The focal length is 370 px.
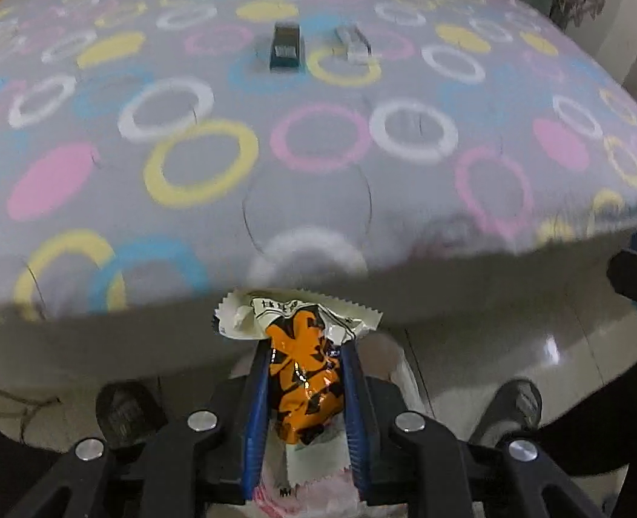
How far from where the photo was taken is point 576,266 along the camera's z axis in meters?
0.414

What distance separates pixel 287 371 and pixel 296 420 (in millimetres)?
14

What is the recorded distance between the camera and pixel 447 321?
2.426 feet

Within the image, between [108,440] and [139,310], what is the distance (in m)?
0.422

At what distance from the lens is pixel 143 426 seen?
1.636 ft

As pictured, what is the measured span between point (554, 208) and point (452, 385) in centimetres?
44.6

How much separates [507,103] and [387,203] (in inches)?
11.42

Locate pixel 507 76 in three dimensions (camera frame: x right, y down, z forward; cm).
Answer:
(30.4, -29.1, 48.7)

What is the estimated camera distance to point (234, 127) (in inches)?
13.18

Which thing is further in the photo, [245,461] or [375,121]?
[375,121]

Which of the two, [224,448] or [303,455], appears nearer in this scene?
[224,448]

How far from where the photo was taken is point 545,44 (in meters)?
0.627

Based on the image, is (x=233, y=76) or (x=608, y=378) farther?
(x=608, y=378)

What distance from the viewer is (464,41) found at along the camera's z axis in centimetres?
54.1

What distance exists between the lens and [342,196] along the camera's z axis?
300 mm

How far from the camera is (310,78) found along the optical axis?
40.0 cm

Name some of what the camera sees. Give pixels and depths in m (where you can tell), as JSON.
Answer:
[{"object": "bag-lined bin", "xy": [311, 499], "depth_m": 0.385}, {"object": "ring-patterned bed", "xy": [250, 166]}]

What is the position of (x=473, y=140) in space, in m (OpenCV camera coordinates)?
(0.170, -0.129, 0.366)
